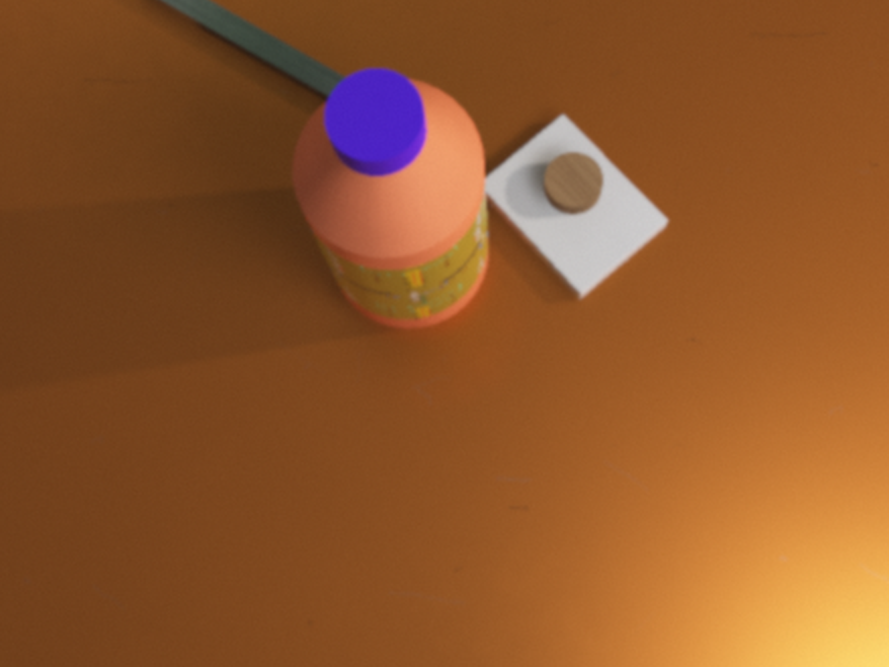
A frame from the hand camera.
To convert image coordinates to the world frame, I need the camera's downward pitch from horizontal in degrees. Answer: 77
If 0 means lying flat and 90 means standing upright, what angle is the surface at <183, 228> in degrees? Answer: 0
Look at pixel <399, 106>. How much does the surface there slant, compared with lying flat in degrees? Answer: 0
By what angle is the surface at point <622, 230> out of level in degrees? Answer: 0
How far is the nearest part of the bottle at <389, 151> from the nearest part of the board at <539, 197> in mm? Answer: 6
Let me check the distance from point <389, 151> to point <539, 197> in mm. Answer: 147
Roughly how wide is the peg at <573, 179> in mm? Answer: 23
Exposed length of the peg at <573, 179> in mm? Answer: 10
